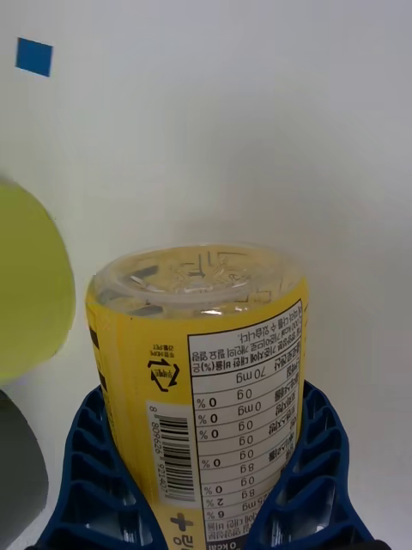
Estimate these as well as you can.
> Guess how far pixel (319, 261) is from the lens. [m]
0.164
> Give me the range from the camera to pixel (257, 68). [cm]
16.3
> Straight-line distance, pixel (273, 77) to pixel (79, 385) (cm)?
25.5
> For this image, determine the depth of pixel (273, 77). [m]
0.160
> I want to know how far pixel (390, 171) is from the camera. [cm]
14.3
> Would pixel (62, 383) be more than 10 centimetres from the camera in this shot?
Yes
